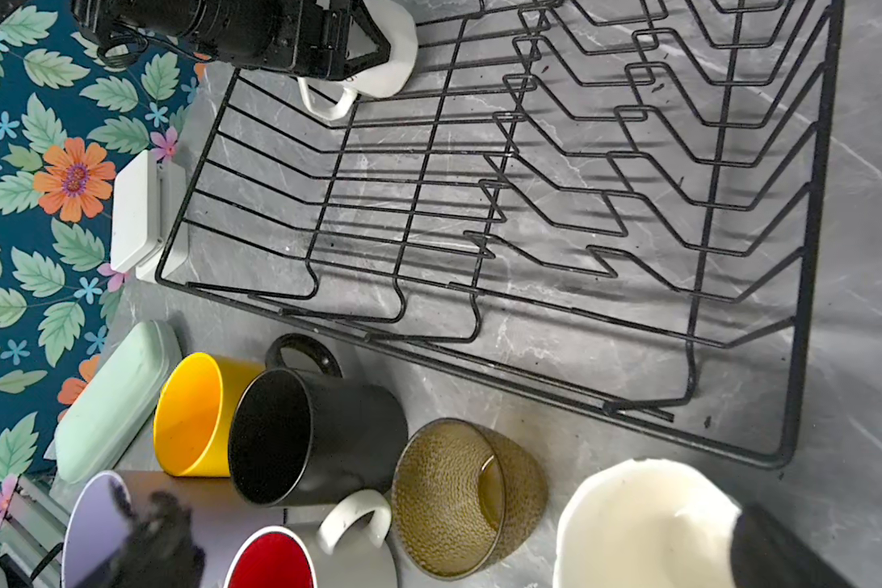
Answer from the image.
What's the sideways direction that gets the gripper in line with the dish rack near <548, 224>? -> right
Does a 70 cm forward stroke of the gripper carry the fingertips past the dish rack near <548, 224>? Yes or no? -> yes
